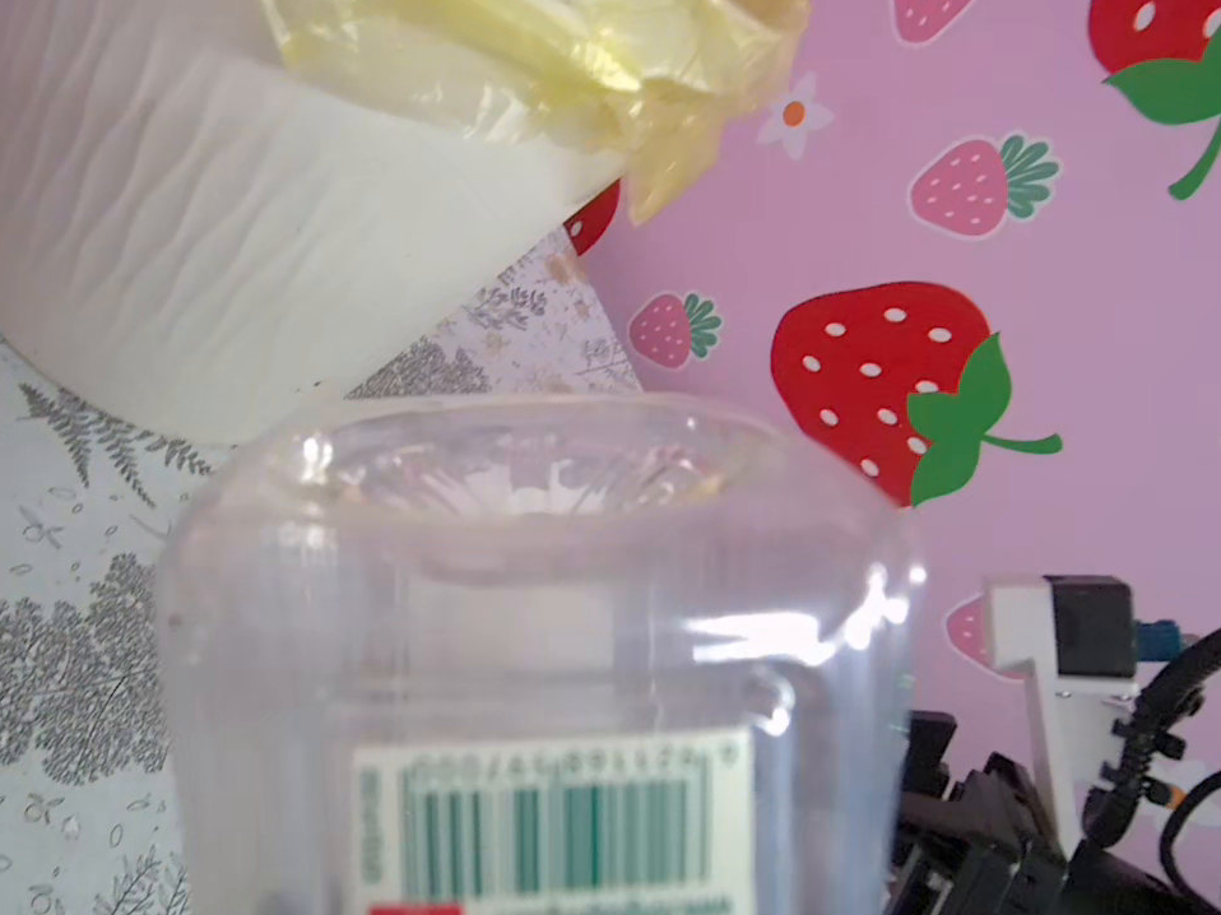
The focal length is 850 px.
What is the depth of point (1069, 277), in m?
0.600
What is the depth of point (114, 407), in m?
0.374
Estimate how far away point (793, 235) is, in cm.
71.7
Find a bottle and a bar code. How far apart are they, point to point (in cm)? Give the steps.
Bottle: at (657, 900), depth ≈ 5.9 cm
Bar code: at (512, 841), depth ≈ 5.7 cm
Offset across the image ≈ 1.1 cm
Depth offset = 5.9 - 5.7 = 0.2 cm
Straight-line distance = sqrt(offset across the image^2 + depth offset^2) = sqrt(1.1^2 + 0.2^2) = 1.1 cm
